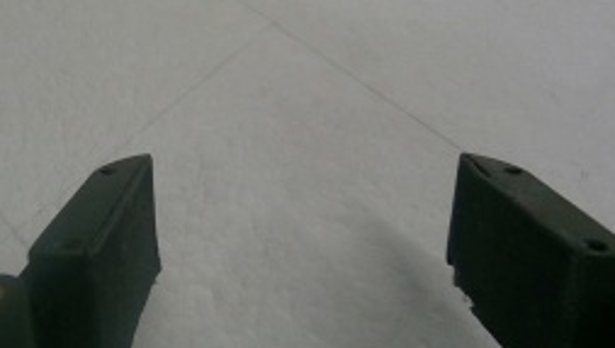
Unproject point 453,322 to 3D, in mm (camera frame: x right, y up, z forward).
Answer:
(31, -32, 119)

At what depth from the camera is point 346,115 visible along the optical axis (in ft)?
0.47

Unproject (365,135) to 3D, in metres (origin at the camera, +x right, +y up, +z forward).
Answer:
(0.015, 0.010, 0.140)

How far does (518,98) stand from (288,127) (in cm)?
6.3

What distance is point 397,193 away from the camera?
133 millimetres

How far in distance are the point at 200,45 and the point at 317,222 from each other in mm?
65

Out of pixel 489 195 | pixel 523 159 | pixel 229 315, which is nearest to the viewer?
pixel 489 195

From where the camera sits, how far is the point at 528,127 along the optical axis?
143mm

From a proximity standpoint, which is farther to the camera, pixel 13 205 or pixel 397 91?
pixel 397 91

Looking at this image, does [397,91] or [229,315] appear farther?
[397,91]

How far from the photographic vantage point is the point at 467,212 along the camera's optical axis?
0.308 ft

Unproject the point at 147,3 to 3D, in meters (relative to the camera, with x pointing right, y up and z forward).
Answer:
(-0.050, 0.053, 0.160)

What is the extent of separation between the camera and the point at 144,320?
4.55 inches

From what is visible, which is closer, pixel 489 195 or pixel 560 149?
pixel 489 195

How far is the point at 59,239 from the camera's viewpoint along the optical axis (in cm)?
6.6

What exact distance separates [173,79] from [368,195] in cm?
6.4

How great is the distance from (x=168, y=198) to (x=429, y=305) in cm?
6.6

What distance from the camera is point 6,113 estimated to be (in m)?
0.14

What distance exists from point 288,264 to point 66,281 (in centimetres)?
6.5

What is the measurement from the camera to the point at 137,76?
14.7 centimetres

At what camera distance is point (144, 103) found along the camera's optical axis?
5.62 inches

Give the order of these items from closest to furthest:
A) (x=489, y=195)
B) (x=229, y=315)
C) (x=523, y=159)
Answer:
1. (x=489, y=195)
2. (x=229, y=315)
3. (x=523, y=159)

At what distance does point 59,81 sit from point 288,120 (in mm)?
67
